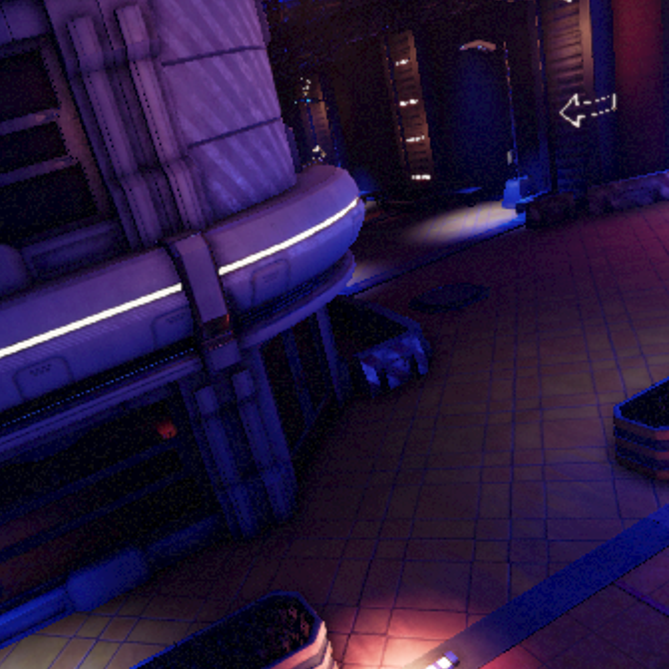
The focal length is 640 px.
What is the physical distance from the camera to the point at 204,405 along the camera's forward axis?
8.83m

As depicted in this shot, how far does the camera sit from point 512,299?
17015 millimetres

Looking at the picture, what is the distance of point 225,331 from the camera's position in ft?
26.8

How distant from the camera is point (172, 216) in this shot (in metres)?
8.27

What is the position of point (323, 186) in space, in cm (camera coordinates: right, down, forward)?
(-24, -212, 965)

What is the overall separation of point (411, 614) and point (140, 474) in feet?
14.3

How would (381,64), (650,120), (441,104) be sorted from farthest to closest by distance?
(381,64), (441,104), (650,120)

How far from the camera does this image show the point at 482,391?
41.5ft

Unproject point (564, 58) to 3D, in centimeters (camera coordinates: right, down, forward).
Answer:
(752, -916, 2380)

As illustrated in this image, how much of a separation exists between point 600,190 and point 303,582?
725 inches

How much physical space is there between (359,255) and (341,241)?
16.1 m

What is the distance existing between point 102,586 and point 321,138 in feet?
111

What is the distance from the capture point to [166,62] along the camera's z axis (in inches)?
322

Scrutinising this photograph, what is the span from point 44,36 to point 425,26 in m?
24.9

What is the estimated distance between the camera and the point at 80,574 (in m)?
8.64

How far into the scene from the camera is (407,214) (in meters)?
31.0

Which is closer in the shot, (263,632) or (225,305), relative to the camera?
(263,632)

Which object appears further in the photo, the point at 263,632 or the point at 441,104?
the point at 441,104

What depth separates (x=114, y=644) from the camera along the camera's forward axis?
796cm

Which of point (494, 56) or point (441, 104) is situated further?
point (441, 104)

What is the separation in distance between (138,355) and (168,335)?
0.46m

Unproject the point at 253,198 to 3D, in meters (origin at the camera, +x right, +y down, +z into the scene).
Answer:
(-1.23, -1.93, 9.36)

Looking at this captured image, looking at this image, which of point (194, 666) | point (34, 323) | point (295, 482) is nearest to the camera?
point (194, 666)
